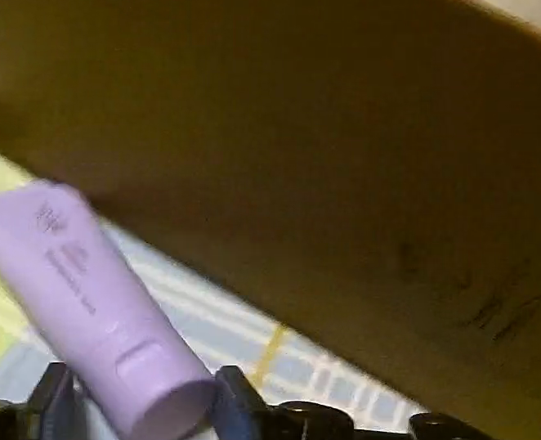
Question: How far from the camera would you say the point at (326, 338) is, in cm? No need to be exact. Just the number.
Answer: 18

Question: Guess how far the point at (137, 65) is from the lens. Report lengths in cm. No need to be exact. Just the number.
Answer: 15

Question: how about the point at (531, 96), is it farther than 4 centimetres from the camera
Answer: Yes

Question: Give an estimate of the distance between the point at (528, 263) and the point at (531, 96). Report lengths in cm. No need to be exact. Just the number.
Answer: 4

